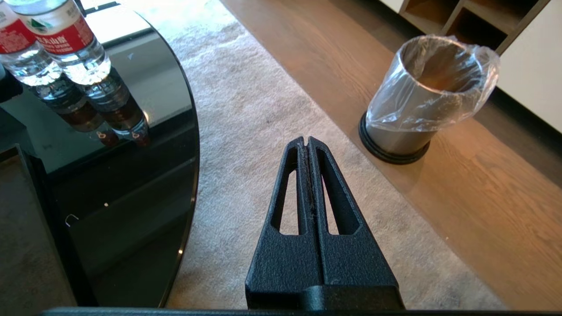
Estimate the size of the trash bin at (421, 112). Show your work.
Real size: about 35.7 cm
Edges: (394, 163), (460, 42)
Size in the image = sqrt((460 - 394)^2 + (163 - 42)^2) = 138 px
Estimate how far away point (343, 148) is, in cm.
90.3
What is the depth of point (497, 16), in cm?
82.1
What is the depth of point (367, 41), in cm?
115.8
